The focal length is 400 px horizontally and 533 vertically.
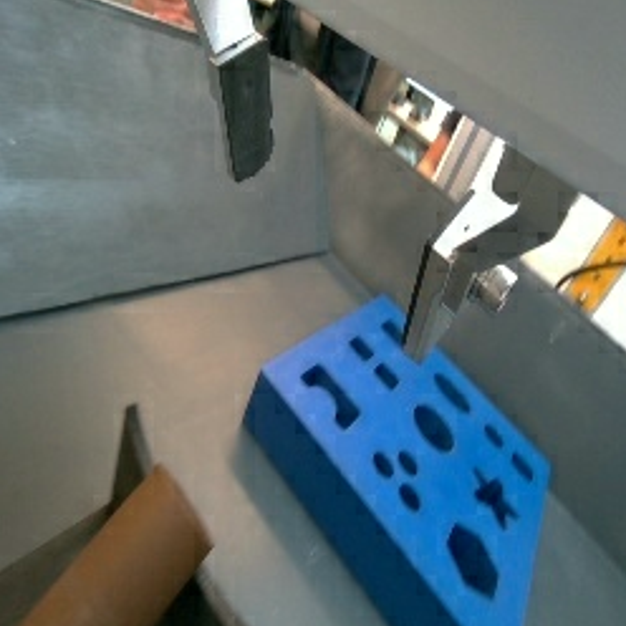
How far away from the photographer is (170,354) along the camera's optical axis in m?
0.353

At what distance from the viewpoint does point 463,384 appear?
44.3 cm

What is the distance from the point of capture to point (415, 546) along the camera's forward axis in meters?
0.273

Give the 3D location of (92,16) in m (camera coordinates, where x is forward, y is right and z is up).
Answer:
(0.367, -0.209, 0.211)

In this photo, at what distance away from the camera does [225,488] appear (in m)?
0.296

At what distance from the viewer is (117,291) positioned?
363mm

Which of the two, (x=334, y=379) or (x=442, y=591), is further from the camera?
(x=334, y=379)

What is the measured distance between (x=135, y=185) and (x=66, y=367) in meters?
0.153

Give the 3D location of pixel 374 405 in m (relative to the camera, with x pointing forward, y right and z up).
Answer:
(0.351, 0.055, -0.061)

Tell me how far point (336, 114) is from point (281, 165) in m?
0.131

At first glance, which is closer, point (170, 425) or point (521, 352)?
point (170, 425)

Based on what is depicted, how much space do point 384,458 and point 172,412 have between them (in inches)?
6.82

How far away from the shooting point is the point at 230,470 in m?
0.307

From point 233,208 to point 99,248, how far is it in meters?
0.167

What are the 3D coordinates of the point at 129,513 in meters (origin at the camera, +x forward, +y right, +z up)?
(0.168, -0.079, -0.065)

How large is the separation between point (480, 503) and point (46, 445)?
0.331 meters

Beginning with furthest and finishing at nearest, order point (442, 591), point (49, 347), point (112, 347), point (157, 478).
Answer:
point (112, 347) > point (49, 347) > point (442, 591) > point (157, 478)

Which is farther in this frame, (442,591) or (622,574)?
(622,574)

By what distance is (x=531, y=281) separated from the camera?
48.9 centimetres

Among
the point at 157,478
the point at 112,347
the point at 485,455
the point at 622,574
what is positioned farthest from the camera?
the point at 622,574

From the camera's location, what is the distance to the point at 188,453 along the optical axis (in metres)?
0.300

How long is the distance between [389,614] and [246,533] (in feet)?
0.369

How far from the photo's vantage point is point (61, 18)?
347mm
